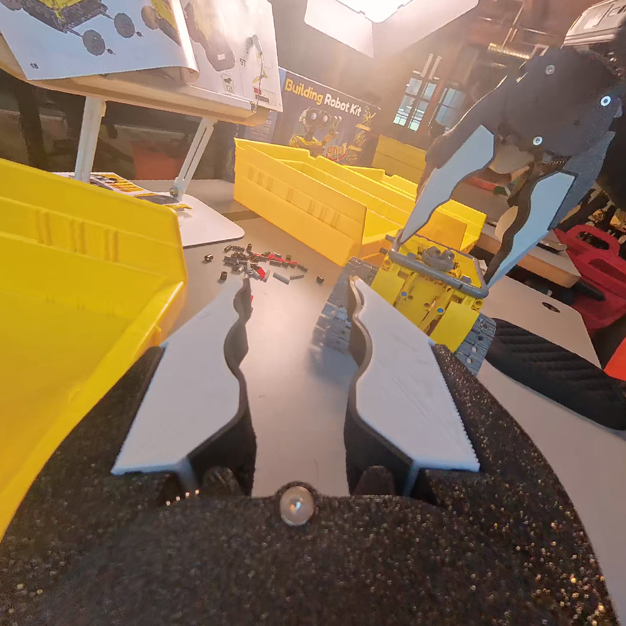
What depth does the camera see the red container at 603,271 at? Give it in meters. From the lens, the red container at 603,271 is about 0.963 m away.
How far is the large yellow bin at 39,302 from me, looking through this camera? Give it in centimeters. Looking through the camera, the large yellow bin at 39,302 is about 24.0 cm away.
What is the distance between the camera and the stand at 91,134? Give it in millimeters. The stand at 91,134 is at a depth of 297 mm.
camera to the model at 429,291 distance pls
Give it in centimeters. From the lens, the model at 429,291 is about 26.5 cm away.
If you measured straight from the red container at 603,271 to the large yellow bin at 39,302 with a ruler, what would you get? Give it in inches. The actual distance between the red container at 603,271 and the large yellow bin at 39,302 is close to 52.4 in.
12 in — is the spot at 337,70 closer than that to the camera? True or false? False
